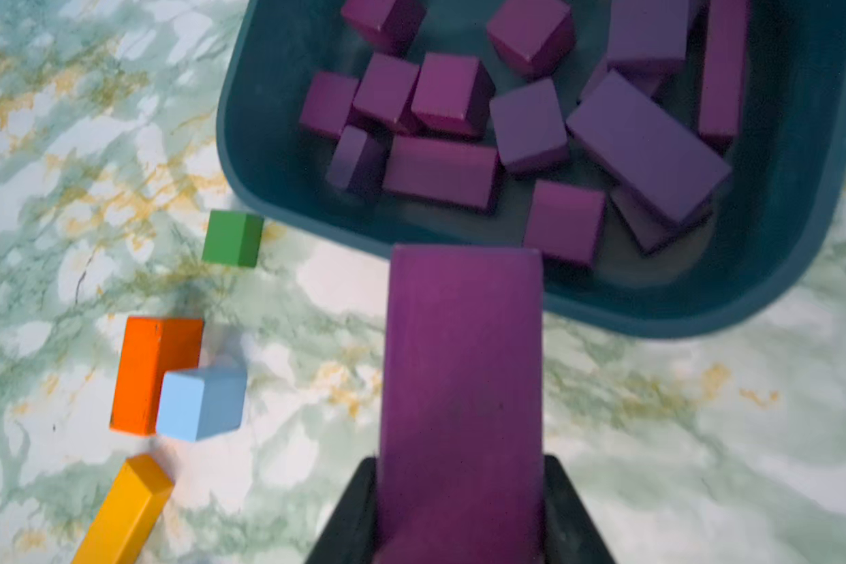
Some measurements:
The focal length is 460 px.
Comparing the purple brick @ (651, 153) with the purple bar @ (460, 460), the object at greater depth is the purple brick.
